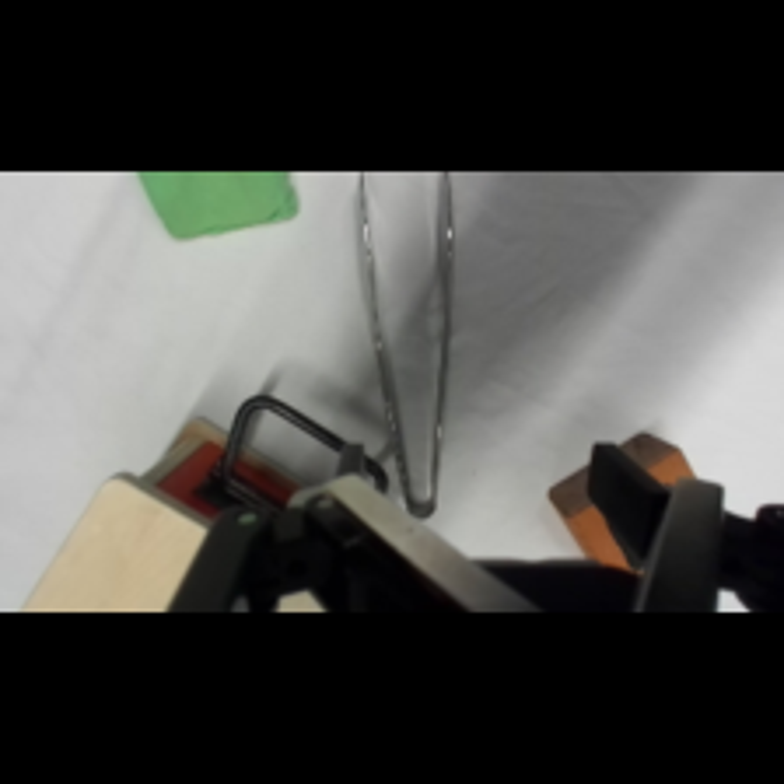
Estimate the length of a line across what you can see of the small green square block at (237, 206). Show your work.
Real size ≈ 8.8 cm
Endpoints: (152, 206), (295, 206)
Apparent size = 295 - 152 = 143 px
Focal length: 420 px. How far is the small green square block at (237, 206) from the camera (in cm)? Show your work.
Depth = focal length * real size / apparent size = 420 * 8.8 / 143 = 25.8 cm
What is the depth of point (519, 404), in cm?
32.0
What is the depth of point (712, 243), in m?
0.303
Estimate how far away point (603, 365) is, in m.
0.317
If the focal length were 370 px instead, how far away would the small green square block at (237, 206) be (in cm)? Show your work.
Depth = focal length * real size / apparent size = 370 * 8.8 / 143 = 22.8 cm
